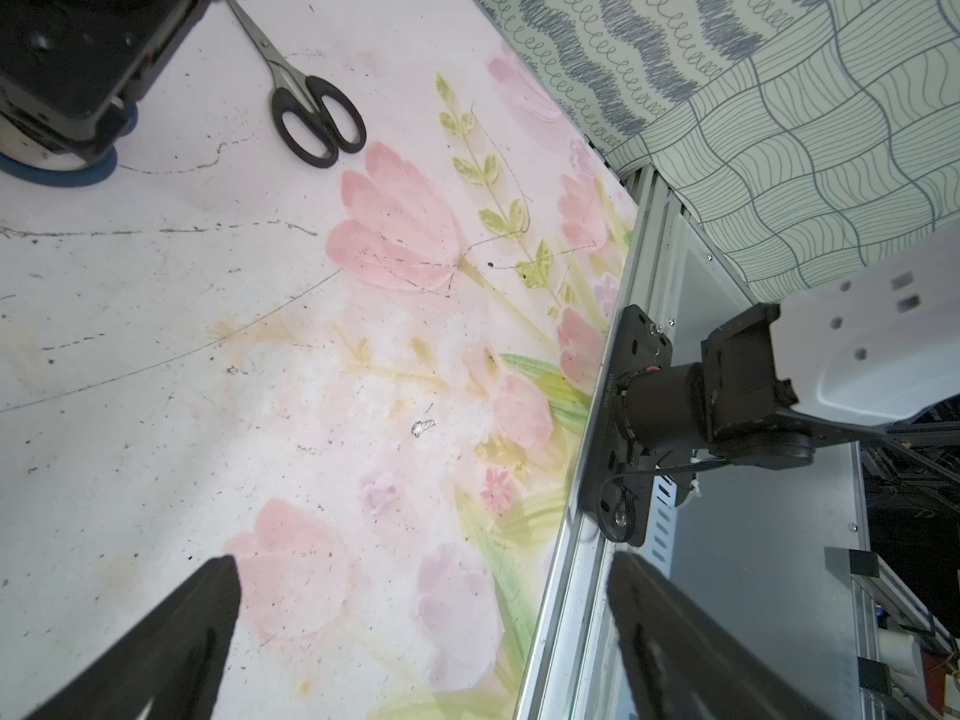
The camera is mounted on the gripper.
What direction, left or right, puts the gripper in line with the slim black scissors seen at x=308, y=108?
Left

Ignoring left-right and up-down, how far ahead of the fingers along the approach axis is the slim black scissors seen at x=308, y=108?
0.227 meters

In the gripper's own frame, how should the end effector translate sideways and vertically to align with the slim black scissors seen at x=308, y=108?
Left: 0.072 meters / up: 0.101 meters

